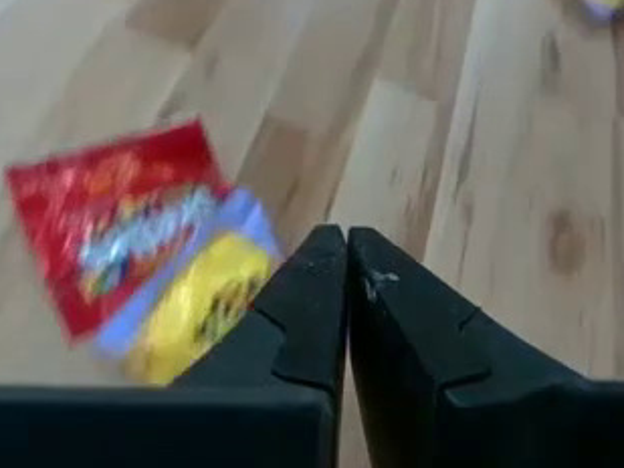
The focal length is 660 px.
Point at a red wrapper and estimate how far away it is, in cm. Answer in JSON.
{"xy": [114, 200], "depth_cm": 25.7}
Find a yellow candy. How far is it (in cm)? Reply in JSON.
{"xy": [213, 291], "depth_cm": 24.0}
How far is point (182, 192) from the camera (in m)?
0.27
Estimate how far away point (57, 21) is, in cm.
31.3
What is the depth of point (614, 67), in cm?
38.8
